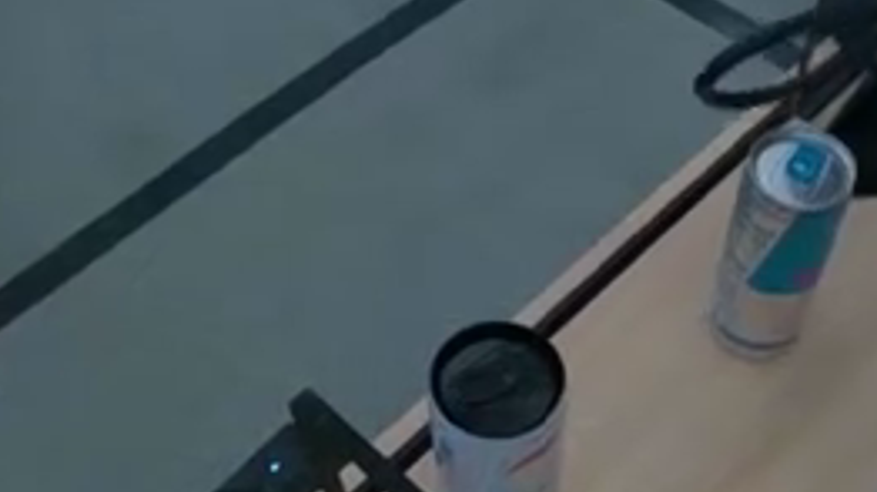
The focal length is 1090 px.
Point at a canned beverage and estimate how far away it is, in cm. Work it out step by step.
Location: (801, 169)
Endpoints: (729, 224), (828, 257)
Apparent span = √((828 - 729)² + (257 - 224)²) = 104 px
True span ≈ 5.2 cm
Distance from the camera = focal length · true span / apparent span = 1090 · 5.2 / 104 = 54.5 cm
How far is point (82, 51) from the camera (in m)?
2.040
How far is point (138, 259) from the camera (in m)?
1.777
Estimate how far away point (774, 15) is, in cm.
207.6
